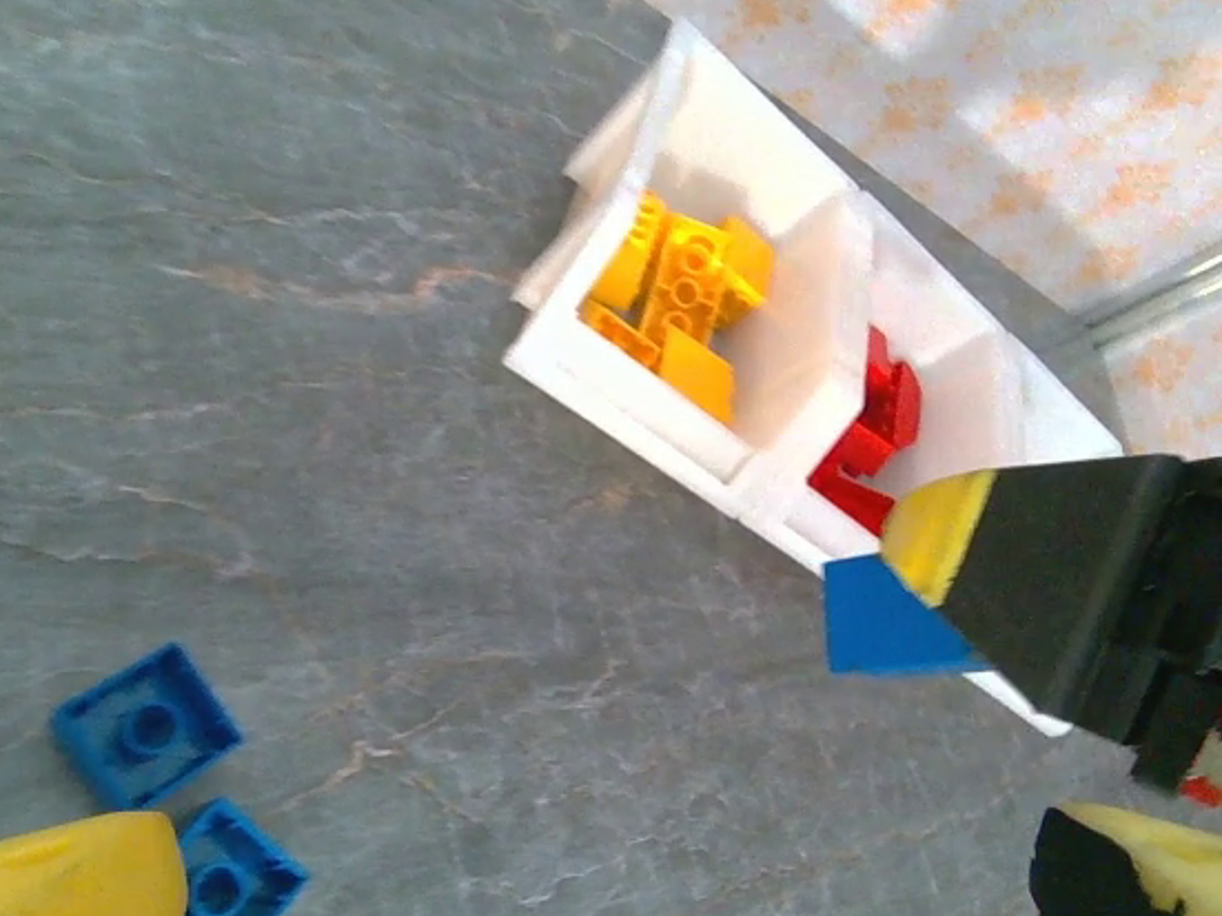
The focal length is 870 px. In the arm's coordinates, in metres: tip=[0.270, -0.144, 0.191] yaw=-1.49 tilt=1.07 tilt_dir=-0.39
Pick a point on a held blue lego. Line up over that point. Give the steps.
Held blue lego: at (890, 619)
Where the gripper would land: (169, 907)
Error right in the picture ≈ 0.136 m
Error up in the picture ≈ 0.068 m
Picture right, in the arm's axes = (cos(yaw), sin(yaw)) = (cos(-1.49), sin(-1.49)) = (0.081, -0.997)
Picture up, in the arm's axes = (-sin(yaw), cos(yaw)) = (0.997, 0.081)
Move = error right · picture right + error up · picture up = 0.136 · (0.081, -0.997) + 0.068 · (0.997, 0.081) = (0.079, -0.130) m
Goal = tip + move = (0.270, -0.144) + (0.079, -0.130) = (0.349, -0.274) m
Distance to move = √(0.079² + (-0.130)²) = 0.152 m
Lined up already (within 0.02 m)? 0.152 ≥ 0.02, so no
